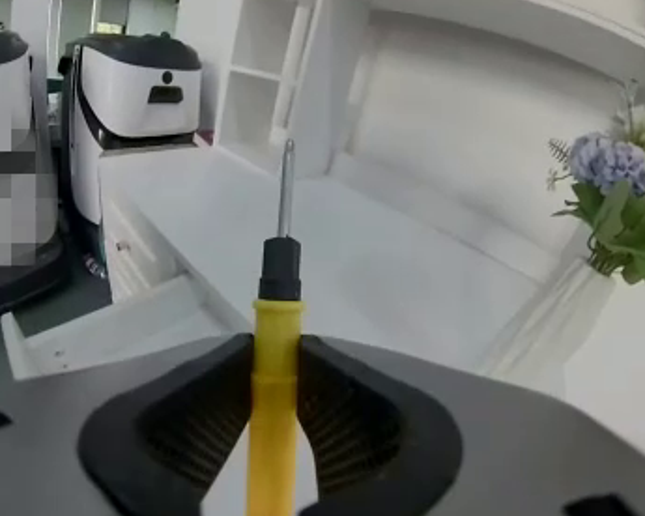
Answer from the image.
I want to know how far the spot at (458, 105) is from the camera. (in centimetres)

I'd say 63.3 cm.

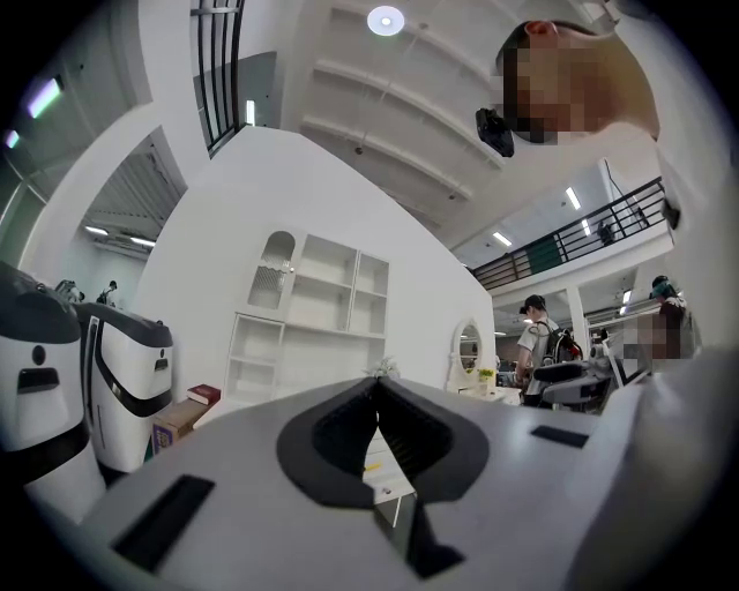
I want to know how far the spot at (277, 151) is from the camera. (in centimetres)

I'd say 154.5 cm.

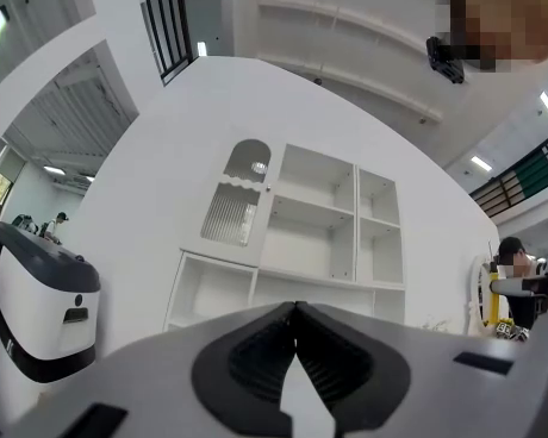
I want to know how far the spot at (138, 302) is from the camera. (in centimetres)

I'd say 79.8 cm.

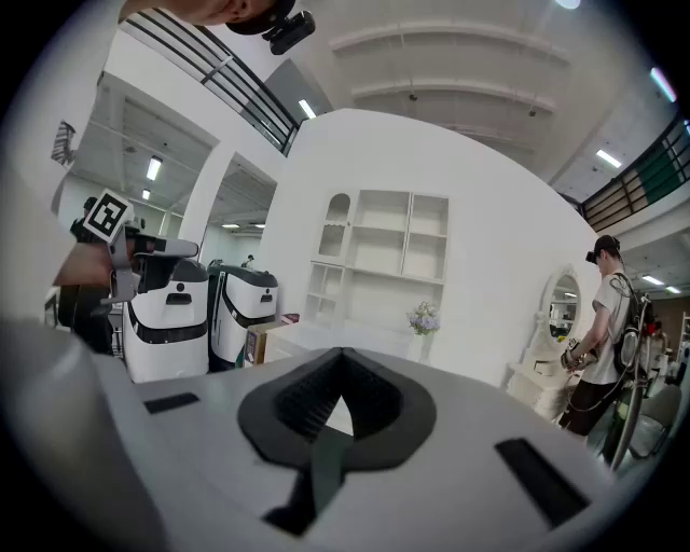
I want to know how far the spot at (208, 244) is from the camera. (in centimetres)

I'd say 526.9 cm.

